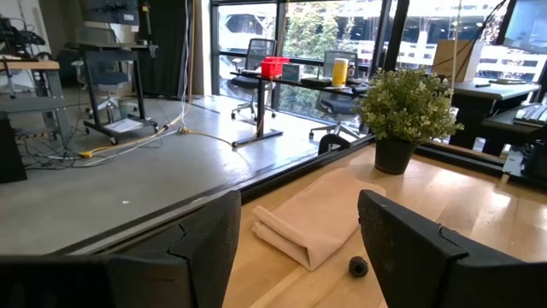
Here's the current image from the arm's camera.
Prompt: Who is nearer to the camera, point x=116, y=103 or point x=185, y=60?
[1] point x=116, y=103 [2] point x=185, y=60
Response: [1] point x=116, y=103

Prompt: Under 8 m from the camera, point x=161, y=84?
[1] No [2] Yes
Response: [2] Yes

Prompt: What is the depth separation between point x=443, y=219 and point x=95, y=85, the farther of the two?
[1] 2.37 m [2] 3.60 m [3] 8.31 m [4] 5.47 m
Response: [1] 2.37 m

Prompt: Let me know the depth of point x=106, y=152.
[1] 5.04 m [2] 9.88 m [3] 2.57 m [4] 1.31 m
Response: [3] 2.57 m

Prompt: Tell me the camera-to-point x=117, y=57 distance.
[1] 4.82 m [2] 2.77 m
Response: [2] 2.77 m

